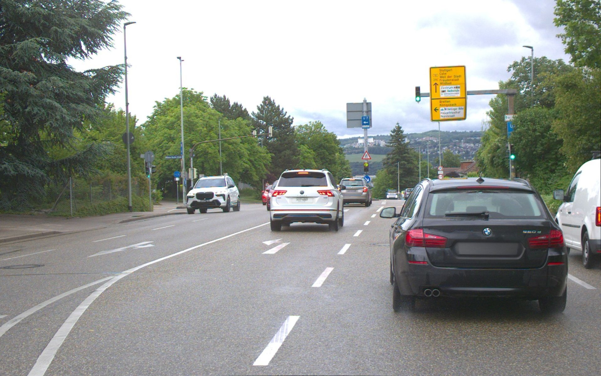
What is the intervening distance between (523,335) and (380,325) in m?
1.46

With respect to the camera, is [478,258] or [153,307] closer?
[478,258]

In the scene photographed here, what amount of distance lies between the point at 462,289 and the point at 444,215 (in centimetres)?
76

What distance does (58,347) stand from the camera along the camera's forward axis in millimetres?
9584

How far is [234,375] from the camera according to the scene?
8172mm

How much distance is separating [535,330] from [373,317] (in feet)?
5.74

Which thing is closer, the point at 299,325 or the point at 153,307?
the point at 299,325

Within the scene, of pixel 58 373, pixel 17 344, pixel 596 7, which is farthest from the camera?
pixel 596 7

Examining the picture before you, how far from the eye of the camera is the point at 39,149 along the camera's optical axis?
4790 cm

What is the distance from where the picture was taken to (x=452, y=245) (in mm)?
10290

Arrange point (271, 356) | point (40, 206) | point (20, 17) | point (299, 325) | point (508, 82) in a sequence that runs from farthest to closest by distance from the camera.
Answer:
1. point (508, 82)
2. point (40, 206)
3. point (20, 17)
4. point (299, 325)
5. point (271, 356)

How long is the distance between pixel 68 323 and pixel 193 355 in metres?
2.42

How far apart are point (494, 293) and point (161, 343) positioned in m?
3.17

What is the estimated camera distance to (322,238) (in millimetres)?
25488

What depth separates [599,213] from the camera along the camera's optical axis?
16993 mm

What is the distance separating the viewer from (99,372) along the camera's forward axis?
832 centimetres

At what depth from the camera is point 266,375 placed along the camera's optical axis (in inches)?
320

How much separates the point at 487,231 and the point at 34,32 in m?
33.2

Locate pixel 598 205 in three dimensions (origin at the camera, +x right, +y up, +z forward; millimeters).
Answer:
(4782, -332, 17068)

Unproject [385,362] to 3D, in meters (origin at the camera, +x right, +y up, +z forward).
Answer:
(0.72, -1.46, 8.85)

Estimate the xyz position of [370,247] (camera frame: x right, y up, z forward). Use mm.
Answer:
(1508, -1309, 22367)

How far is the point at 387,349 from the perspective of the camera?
9455 mm

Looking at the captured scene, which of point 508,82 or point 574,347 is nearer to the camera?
point 574,347
